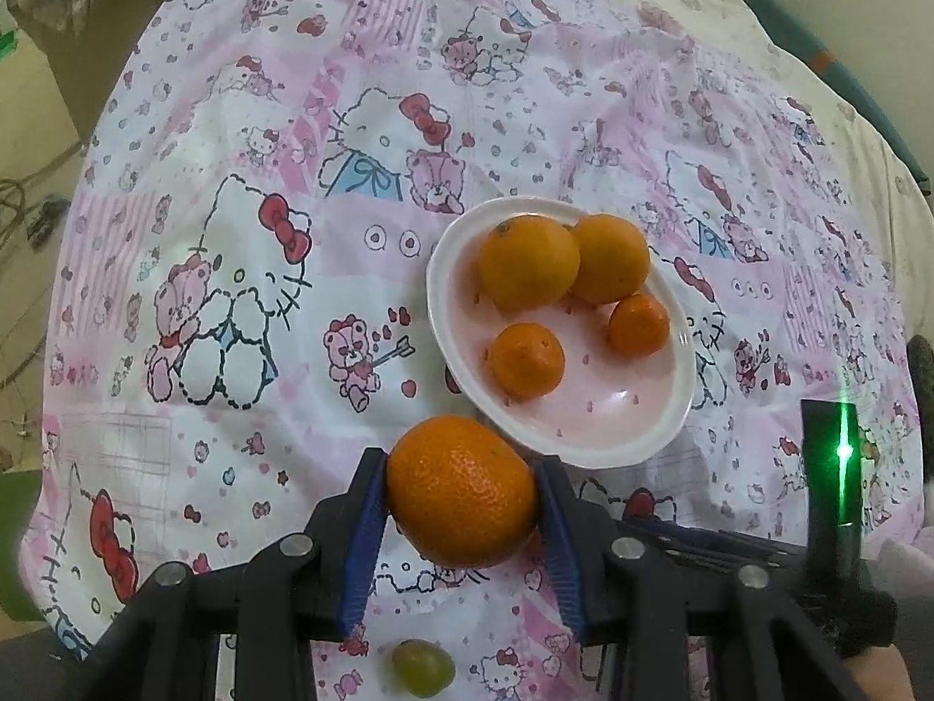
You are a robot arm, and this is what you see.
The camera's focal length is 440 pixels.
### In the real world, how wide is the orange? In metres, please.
Approx. 0.041 meters

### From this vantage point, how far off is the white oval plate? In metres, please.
Approx. 0.238 meters

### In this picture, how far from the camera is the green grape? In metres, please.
Approx. 0.168 meters

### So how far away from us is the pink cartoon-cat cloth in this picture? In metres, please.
Approx. 0.235 meters

